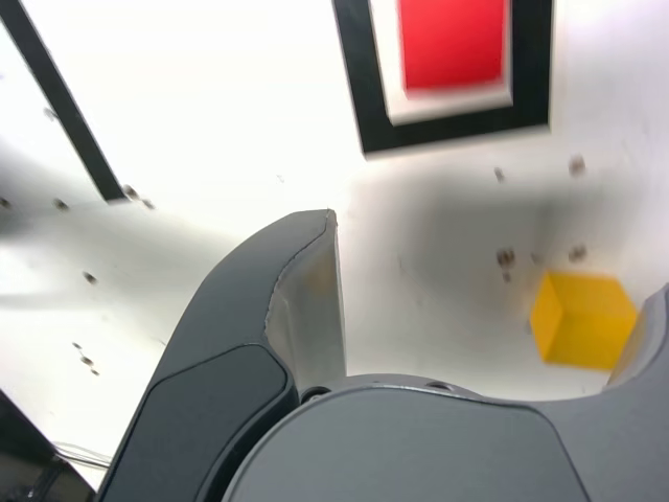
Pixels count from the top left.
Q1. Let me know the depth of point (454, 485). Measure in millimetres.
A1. ~49 millimetres.

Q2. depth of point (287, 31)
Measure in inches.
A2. ~8.1 inches.

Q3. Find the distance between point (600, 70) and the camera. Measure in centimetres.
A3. ~18.8 centimetres.

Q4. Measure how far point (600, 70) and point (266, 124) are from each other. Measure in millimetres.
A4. ~170 millimetres.

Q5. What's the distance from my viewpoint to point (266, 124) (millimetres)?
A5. ~234 millimetres.

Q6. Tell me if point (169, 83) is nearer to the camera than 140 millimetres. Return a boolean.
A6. False

